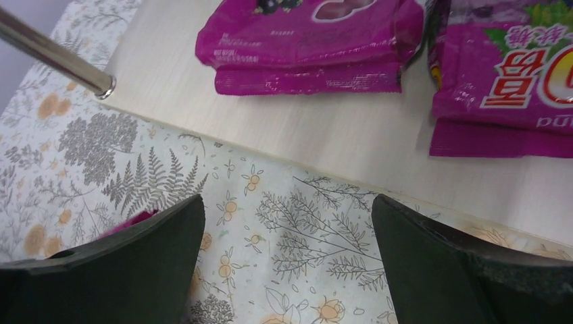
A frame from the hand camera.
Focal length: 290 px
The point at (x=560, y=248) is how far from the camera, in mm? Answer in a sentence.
Measured from the camera, the point at (x=560, y=248) is 153 mm away.
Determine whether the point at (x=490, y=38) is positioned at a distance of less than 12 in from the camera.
yes
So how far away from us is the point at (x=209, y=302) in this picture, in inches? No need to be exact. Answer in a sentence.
The point at (x=209, y=302) has a depth from the camera of 11 in.
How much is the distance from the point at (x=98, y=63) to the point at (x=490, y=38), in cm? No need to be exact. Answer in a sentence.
The segment joining the point at (x=98, y=63) and the point at (x=490, y=38) has a length of 52 cm.
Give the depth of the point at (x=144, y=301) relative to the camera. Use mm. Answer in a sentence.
The point at (x=144, y=301) sits 88 mm from the camera.
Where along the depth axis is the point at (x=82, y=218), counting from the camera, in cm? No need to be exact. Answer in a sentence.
Measured from the camera, the point at (x=82, y=218) is 36 cm away.
